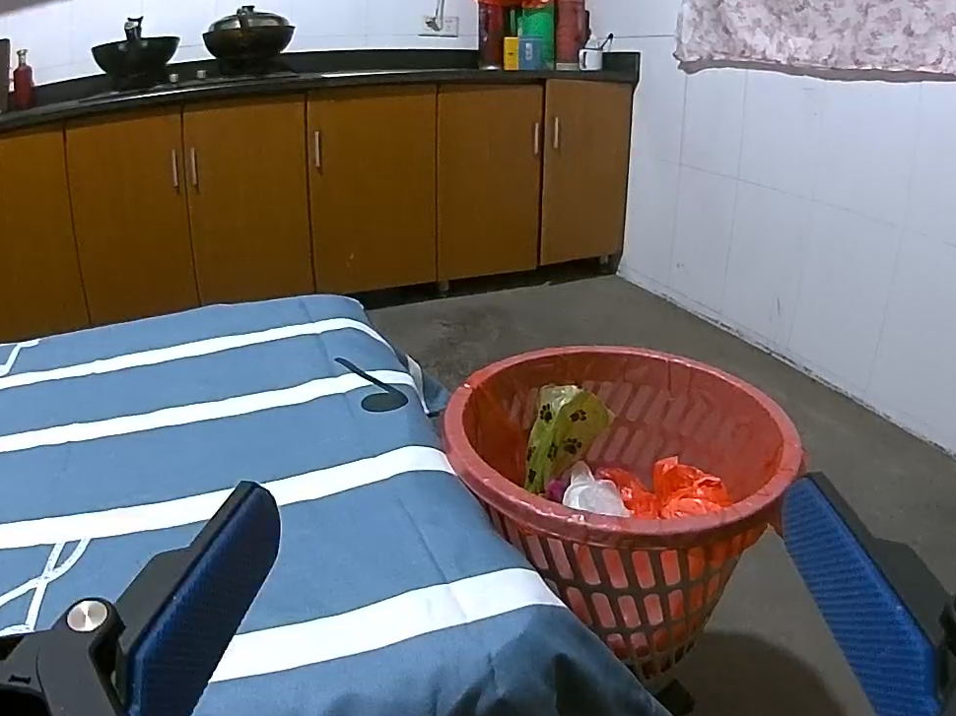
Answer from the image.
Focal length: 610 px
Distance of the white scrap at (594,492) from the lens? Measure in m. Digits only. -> 0.427
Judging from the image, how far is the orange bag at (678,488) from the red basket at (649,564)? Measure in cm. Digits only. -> 14.3
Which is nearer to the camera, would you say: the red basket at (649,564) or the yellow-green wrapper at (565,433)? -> red basket
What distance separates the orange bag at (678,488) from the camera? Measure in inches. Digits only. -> 19.0
